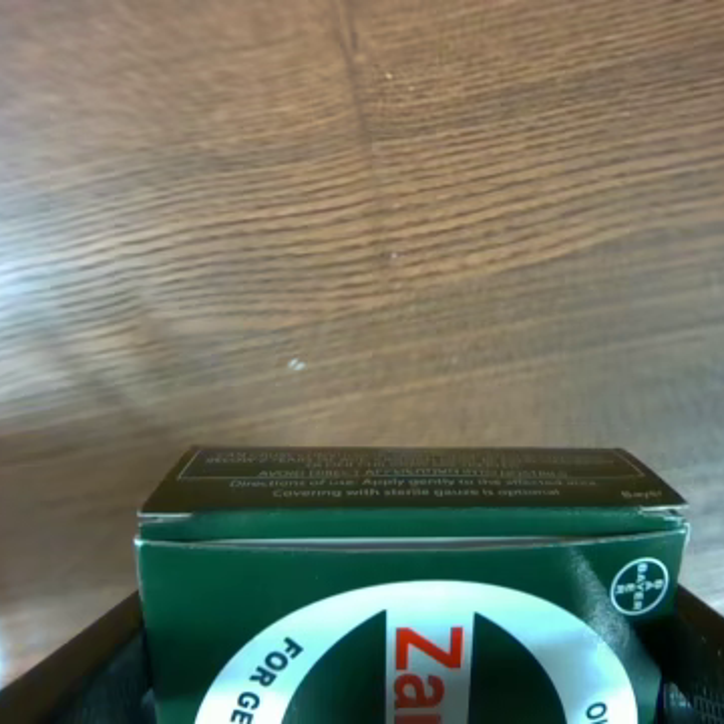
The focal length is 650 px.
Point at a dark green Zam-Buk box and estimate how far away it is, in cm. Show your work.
Location: (399, 586)
Endpoints: (141, 586), (674, 586)
Size in pixels = 674 - 141 = 533 px
Real size ~ 6.0 cm
Depth = focal length * real size / size in pixels = 650 * 6.0 / 533 = 7.3 cm
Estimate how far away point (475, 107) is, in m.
0.19
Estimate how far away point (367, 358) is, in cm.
20.0
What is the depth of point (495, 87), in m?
0.19
